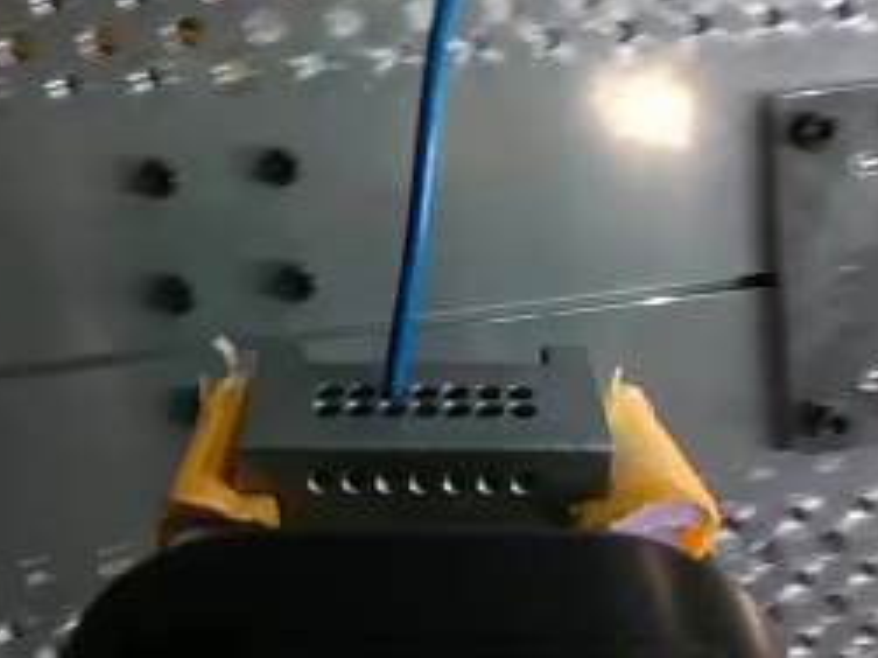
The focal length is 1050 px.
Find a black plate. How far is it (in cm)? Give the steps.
Position in the image: (865, 267)
Edge pixels: (853, 82), (859, 446)
Apparent size = sqrt((859 - 853)**2 + (446 - 82)**2) = 364 px
True size ~ 10.0 cm
Depth = focal length * true size / apparent size = 1050 * 10.0 / 364 = 28.8 cm
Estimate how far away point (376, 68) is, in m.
0.265
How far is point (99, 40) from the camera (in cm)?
25.6
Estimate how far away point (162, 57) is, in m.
0.258
